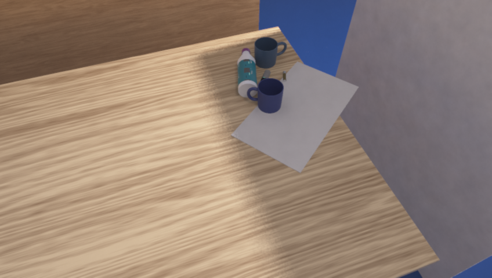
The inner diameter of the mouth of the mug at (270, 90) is 73 mm.
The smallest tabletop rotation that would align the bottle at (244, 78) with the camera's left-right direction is 88 degrees.
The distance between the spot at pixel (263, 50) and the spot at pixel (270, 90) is 213 mm.
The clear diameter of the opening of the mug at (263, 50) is 75 mm.
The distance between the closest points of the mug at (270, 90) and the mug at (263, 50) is 134 mm.
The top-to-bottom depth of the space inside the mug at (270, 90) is 74 mm.
